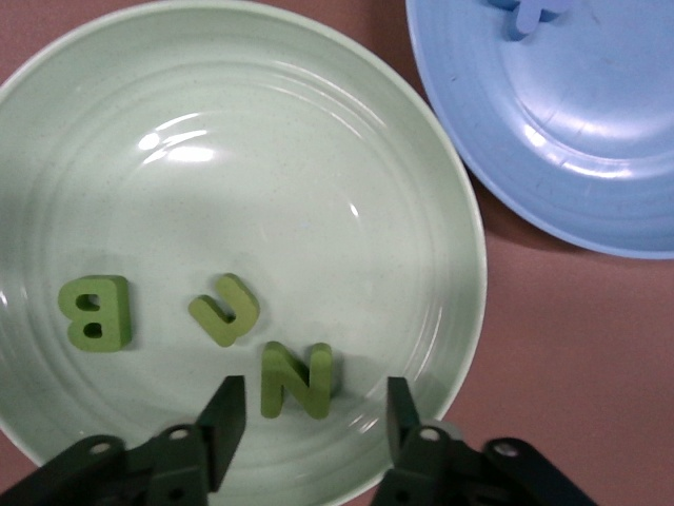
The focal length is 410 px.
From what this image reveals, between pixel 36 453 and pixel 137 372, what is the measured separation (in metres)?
0.04

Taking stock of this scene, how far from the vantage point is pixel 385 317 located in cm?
17.5

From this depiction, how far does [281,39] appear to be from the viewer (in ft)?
0.47

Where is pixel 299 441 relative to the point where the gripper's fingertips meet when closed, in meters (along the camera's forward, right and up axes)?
(0.016, -0.008, -0.019)

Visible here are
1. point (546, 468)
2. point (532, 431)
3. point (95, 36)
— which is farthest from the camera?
point (532, 431)

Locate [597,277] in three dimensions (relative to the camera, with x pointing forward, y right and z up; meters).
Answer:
(0.180, 0.114, -0.009)

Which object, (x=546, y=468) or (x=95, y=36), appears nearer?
(x=546, y=468)

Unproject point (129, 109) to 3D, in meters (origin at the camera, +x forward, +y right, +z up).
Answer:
(0.158, -0.082, 0.058)

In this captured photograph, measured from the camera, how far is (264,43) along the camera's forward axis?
14.6cm

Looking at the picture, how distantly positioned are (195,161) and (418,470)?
0.14 meters

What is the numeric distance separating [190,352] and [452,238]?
0.392 feet

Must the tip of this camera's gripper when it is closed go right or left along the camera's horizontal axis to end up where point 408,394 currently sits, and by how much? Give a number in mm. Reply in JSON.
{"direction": "right", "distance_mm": 34}

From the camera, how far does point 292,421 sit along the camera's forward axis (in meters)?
0.18

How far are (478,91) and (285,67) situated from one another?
0.08m

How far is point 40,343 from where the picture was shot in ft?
0.55

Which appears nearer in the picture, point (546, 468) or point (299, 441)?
point (546, 468)

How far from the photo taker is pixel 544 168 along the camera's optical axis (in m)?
0.17

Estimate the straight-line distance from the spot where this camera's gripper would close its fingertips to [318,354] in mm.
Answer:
23

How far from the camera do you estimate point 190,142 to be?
0.535ft

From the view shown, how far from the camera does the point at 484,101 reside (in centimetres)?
16.2

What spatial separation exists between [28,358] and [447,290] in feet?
0.56

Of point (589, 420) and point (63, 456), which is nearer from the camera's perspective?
point (63, 456)

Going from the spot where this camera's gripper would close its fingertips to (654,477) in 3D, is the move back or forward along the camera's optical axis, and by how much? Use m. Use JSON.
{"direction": "forward", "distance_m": 0.030}

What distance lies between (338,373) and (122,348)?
0.09 metres

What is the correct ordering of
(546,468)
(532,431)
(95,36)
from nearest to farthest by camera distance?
(546,468)
(95,36)
(532,431)

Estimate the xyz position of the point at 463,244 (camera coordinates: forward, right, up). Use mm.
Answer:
(153, 46, 5)

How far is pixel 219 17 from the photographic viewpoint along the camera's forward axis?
0.14 meters
